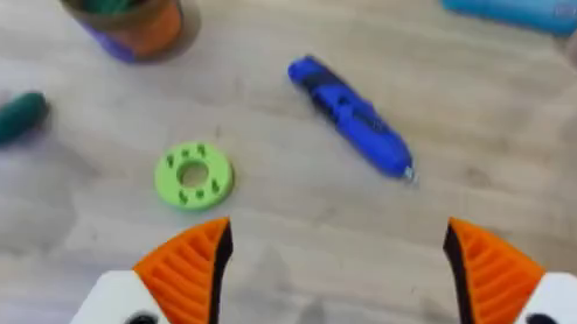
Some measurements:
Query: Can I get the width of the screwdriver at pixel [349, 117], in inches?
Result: 2.1
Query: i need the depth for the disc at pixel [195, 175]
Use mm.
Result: 528
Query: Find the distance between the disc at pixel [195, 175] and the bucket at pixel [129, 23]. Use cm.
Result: 19.3
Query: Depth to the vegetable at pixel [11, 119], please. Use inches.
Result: 20.2
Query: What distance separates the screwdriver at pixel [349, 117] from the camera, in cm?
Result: 52.6
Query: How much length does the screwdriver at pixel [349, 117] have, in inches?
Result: 8.4
